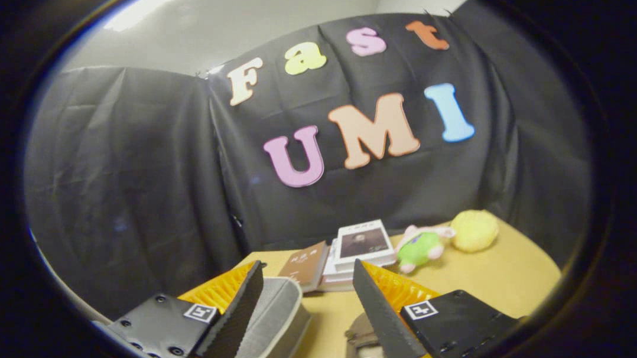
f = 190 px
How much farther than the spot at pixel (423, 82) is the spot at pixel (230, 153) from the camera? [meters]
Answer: around 0.330 meters
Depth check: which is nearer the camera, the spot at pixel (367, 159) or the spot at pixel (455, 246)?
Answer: the spot at pixel (455, 246)
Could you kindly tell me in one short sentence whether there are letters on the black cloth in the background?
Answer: Yes, there are colourful letters on the black cloth.
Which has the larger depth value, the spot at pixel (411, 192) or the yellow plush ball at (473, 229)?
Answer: the spot at pixel (411, 192)
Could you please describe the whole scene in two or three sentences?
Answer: A two-fingered gripper with orange ridged pads reaches toward a yellow tabletop holding a grey case, a brown book-like item, a stack of white boxes or books, a green and pink soft toy, and a fluffy yellow object. Behind the table hangs a black cloth decorated with large colourful letters.
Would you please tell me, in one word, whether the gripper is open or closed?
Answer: Open
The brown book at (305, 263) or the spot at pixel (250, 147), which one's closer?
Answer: the brown book at (305, 263)
